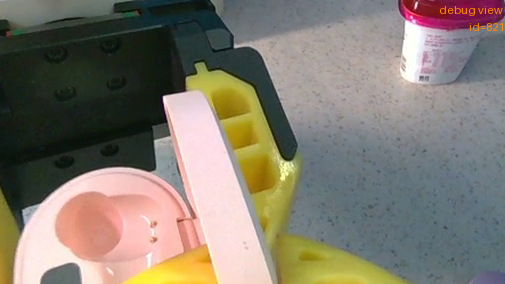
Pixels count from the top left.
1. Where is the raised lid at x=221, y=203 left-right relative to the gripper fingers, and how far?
0.7 cm left
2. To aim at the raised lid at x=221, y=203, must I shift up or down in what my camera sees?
Up
